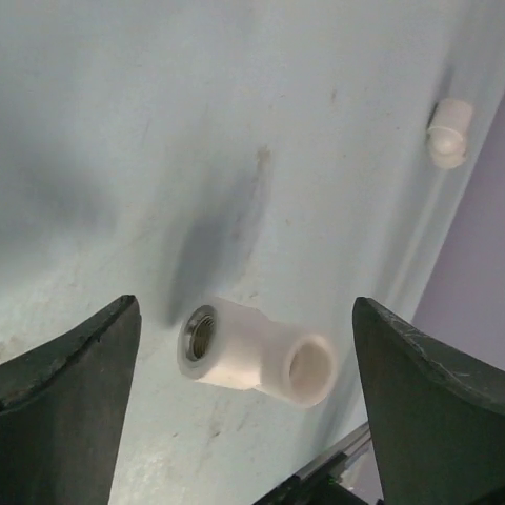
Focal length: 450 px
Q1. With the gripper opened to 6.9 cm, will the short white elbow fitting at pixel (243,351) fit between the fingers?
A1. Yes

Q2. how long is the short white elbow fitting at pixel (243,351) actually, not in the image
(Unit: centimetres) Round it. Reply in plain English.
A2. Physically, the short white elbow fitting at pixel (243,351) is about 7 cm in length.

Q3. Estimate the distance between the camera and the short white elbow fitting at pixel (243,351). (Unit: centimetres) Round it. Reply in plain English.
A3. The camera depth at the short white elbow fitting at pixel (243,351) is 18 cm.

